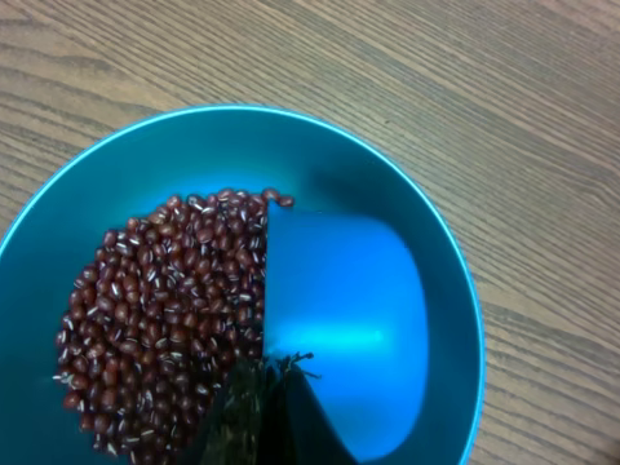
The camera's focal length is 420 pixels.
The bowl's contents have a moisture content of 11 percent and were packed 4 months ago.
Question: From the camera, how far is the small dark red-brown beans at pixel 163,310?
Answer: Approximately 6.8 in

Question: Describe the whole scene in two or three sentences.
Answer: A round teal bowl sits on a wood-grain surface, with a heap of small dark red-brown beans on its left side. A smooth bright blue piece, like a scoop or spatula, reaches into the bowl beside the beans. Something dark with frayed strands shows at the bottom of the view.

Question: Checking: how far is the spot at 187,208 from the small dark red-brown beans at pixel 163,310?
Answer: Approximately 1.8 in

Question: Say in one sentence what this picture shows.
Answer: It shows a blue scoop-like tool next to a pile of small beans in a round bowl on a wood-grain surface.

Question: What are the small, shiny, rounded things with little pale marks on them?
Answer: Dark red-brown beans

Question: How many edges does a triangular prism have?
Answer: A triangular prism has nine edges.

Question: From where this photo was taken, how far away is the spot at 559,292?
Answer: Approximately 10.4 in

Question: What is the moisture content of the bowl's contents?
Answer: The moisture content is 11 percent.

